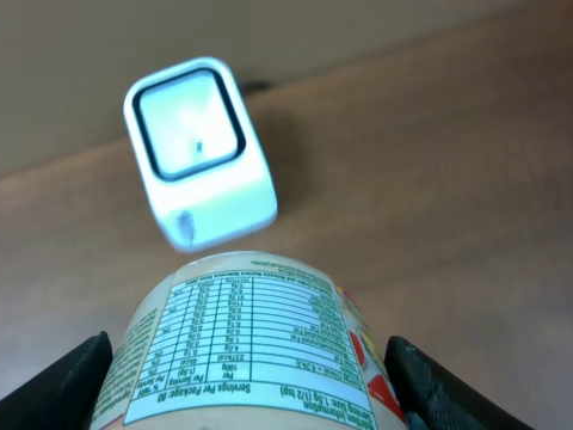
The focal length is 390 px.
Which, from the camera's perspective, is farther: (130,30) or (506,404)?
(130,30)

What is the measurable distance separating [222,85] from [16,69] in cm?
17.5

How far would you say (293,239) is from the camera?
0.318 m

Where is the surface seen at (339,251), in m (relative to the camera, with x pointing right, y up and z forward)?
(0.041, -0.029, 0.309)

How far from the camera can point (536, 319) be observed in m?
0.272

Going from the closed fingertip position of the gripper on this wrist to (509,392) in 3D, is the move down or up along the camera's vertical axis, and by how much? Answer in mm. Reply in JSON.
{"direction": "down", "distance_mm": 75}

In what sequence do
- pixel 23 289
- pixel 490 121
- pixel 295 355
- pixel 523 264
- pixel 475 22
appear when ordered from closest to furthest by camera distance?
pixel 295 355 < pixel 523 264 < pixel 23 289 < pixel 490 121 < pixel 475 22

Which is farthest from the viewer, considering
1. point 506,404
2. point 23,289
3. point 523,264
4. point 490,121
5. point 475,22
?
point 475,22

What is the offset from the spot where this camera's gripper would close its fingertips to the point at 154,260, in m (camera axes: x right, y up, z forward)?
(-0.102, -0.004, 0.224)

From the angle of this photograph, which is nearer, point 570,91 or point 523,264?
point 523,264

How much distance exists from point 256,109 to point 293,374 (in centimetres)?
36.0

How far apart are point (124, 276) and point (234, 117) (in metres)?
0.160

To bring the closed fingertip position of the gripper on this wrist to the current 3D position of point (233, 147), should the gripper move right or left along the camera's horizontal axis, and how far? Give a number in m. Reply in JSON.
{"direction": "left", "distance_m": 0.030}

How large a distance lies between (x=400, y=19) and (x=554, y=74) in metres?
0.149

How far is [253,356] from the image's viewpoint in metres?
0.065

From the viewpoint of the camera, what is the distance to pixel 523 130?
1.155ft

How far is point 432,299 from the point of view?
285 mm

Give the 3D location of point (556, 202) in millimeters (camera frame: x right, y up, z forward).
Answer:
(205, 10, 315)

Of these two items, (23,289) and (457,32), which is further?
(457,32)

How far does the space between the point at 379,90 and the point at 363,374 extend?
0.363 meters

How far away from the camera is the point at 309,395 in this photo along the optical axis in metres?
0.061

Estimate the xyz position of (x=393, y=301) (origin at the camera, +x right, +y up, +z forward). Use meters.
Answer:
(0.076, -0.062, 0.286)

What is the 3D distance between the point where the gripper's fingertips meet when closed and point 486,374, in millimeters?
222

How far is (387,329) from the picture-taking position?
0.277 meters

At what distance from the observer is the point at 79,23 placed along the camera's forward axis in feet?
0.941

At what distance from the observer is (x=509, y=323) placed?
10.74 inches

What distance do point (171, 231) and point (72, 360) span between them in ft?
0.726
